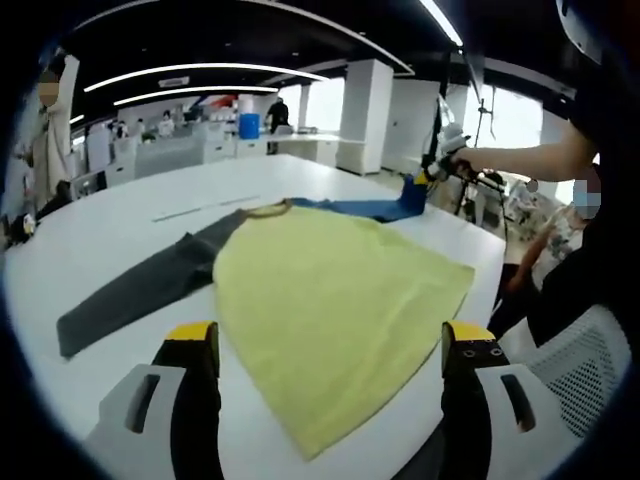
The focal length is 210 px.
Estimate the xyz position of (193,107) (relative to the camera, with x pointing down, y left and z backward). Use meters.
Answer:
(-3.642, 3.840, -4.305)

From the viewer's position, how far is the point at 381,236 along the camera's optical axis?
0.40 m

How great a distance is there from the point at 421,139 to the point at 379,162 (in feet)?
3.82

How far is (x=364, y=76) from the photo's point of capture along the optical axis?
341.5 centimetres

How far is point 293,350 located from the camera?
0.19m

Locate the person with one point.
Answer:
(605,160)

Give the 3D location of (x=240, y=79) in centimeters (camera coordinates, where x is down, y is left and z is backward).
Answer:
(-481.7, 271.6, -482.4)

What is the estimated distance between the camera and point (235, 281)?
0.26m

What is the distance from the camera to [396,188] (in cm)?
373.9

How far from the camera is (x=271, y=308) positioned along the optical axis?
0.756 feet

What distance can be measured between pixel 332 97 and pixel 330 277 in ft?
19.12

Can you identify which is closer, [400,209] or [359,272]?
[359,272]

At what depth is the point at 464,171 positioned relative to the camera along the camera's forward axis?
1.389 ft

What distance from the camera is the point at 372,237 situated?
0.40 meters

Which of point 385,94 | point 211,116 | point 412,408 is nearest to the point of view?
point 412,408

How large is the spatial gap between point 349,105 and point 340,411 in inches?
188.88

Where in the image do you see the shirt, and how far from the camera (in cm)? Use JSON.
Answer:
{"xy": [330, 290], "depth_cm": 26.7}

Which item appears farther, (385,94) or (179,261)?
(385,94)

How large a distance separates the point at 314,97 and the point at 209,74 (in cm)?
321.0
